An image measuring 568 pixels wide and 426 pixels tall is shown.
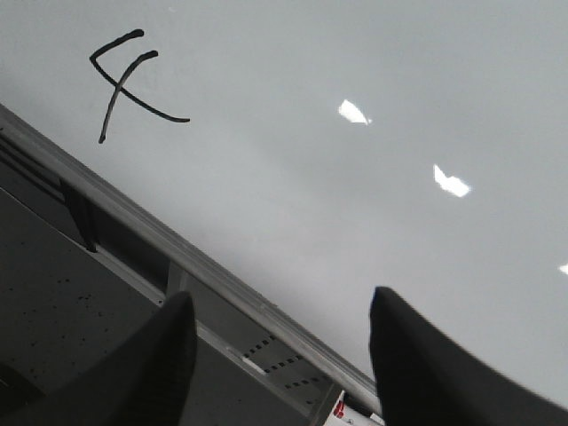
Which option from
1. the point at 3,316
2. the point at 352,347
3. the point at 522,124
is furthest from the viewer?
the point at 3,316

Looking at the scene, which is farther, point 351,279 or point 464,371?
point 351,279

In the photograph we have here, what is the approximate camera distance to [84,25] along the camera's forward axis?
0.30m

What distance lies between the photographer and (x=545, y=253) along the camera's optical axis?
263 mm

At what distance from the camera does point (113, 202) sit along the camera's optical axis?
12.96 inches

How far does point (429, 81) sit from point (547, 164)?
0.08 metres

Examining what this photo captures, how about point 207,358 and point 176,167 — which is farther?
point 207,358

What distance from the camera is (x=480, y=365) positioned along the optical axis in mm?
79

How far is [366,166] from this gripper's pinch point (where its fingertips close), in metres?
0.18

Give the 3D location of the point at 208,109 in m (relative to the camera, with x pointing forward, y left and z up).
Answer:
(0.295, 0.054, 0.064)

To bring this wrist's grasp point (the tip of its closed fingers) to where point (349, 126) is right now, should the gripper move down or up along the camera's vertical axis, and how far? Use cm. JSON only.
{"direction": "up", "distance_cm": 8.0}

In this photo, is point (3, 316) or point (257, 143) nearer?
point (257, 143)

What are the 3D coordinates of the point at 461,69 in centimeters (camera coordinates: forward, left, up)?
(24.5, -9.8, 7.5)

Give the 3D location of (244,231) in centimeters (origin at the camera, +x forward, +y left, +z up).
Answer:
(31.5, 3.1, -2.0)

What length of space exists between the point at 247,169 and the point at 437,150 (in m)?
0.12

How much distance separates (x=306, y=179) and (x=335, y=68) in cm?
7.3

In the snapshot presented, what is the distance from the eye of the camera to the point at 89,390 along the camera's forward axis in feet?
0.23

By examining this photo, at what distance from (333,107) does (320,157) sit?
33 mm

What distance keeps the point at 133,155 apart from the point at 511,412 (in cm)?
30.2

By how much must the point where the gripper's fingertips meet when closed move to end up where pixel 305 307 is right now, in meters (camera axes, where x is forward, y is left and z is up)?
(0.203, -0.013, -0.045)

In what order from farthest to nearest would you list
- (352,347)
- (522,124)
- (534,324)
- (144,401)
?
(352,347) > (534,324) > (522,124) > (144,401)

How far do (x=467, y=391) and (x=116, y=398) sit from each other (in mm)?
55

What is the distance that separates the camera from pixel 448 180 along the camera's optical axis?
266mm

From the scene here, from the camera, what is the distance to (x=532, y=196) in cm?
25.6

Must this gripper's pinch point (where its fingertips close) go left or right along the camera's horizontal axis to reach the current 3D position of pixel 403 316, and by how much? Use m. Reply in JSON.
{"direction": "right", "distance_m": 0.025}

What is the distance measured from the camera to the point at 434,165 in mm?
266

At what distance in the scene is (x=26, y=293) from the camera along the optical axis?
3.442ft
